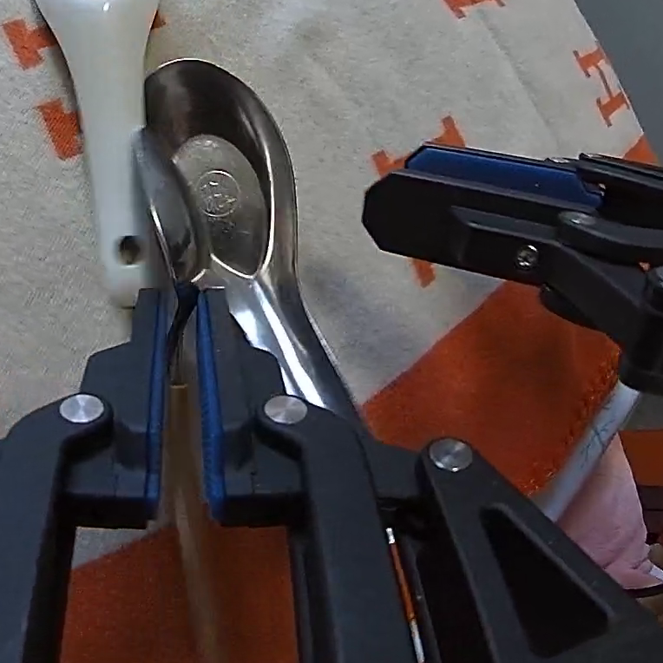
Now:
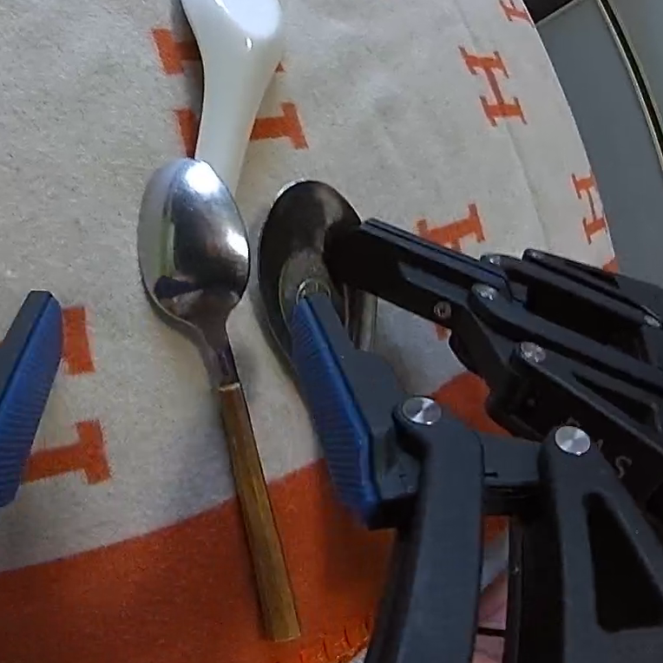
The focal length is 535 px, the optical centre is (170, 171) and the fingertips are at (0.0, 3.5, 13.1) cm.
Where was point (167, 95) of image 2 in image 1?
[26, 93]
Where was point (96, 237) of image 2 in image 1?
out of view
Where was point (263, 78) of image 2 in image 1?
[136, 40]
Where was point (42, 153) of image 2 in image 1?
out of view
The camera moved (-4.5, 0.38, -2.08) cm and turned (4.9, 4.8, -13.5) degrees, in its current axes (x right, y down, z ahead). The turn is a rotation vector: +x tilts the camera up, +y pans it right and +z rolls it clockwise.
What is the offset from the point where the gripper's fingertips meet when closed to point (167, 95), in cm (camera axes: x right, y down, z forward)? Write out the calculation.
Same point in image 1: (26, 93)
Lens distortion: small
With the camera's turn undone = (26, 93) rotated by (-4.9, -4.8, 13.5) degrees = (-4, 100)
Disparity in x = -4 - 167 = -171 px
Pixels from centre = -4 - 170 = -174 px
Depth = (focal length * move right - pixels from centre * move ahead) / disparity = (535 * (-4.5) - (-174) * (-2.08)) / (-171) = (-2407.5 - 361.92) / (-171) = -2769.42 / (-171) = 16.2 cm
Right of the camera = (x - centre x) * depth / focal length = (167 - 170) * 16.2 / 535 = -0.1 cm
Down from the camera = (y - centre y) * depth / focal length = (95 - 171) * 16.2 / 535 = -2.3 cm
From the fingertips = (right, down, depth) - fingertips = (-0.1, -2.3, 16.2) - (0.0, 3.5, 13.1) = (-0.1, -5.8, 3.1) cm
Between the fingers? no
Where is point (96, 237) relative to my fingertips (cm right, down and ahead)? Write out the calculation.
Same point in image 1: out of view, so can't triangulate
Estimated depth ~ 13.7 cm
Right of the camera = (x - centre x) * depth / focal length = (96 - 170) * 13.7 / 535 = -1.9 cm
Down from the camera = (y - centre y) * depth / focal length = (237 - 171) * 13.7 / 535 = 1.7 cm
From the fingertips = (right, down, depth) - fingertips = (-1.9, 1.7, 13.7) - (0.0, 3.5, 13.1) = (-1.9, -1.8, 0.6) cm
Between the fingers? maybe
